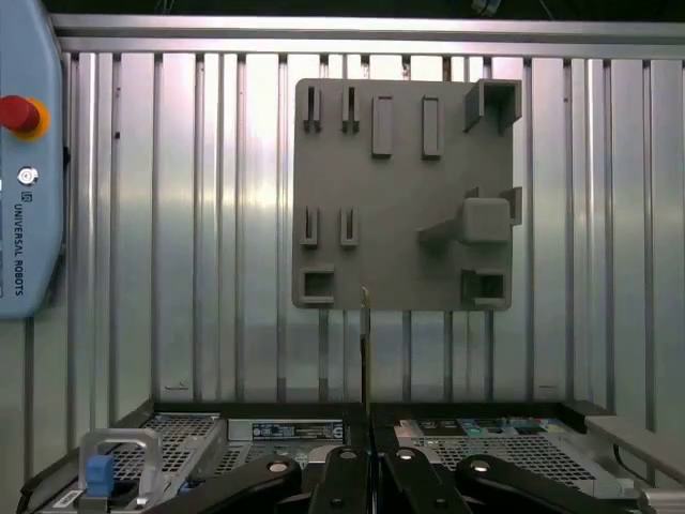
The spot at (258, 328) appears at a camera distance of 0.402 m.
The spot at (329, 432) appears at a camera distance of 0.383 m.
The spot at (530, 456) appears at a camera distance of 0.308 m.
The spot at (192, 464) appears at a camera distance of 0.290 m.
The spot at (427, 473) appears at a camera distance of 0.104 m.
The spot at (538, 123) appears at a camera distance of 0.412 m.
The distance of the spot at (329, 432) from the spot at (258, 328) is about 0.115 m.
